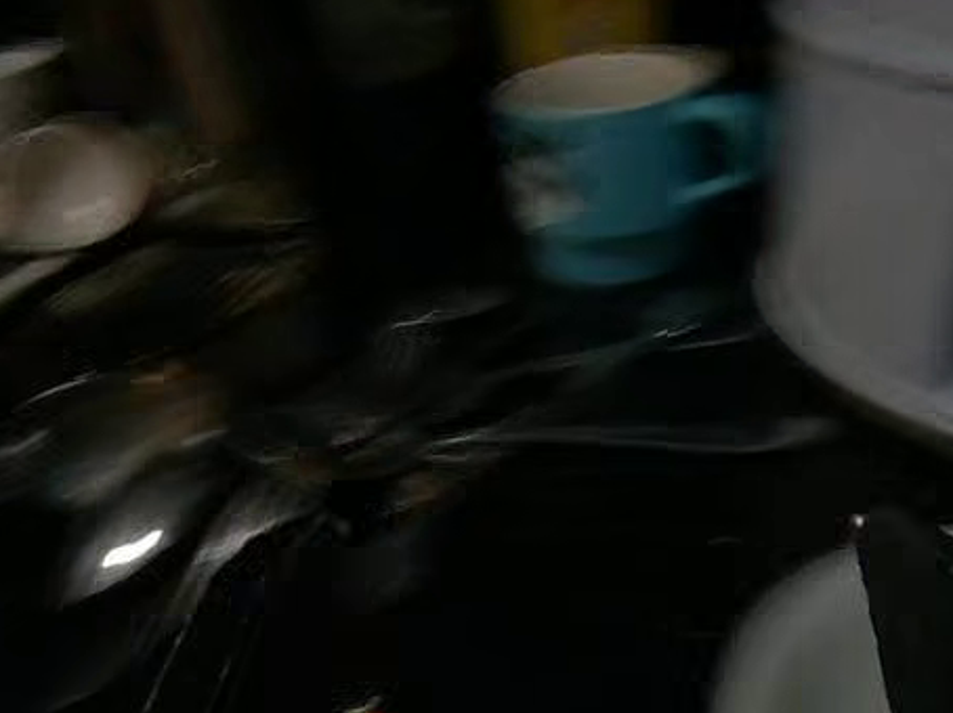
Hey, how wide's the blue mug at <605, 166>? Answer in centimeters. 11.0 cm.
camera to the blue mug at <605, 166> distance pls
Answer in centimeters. 34.7 cm.
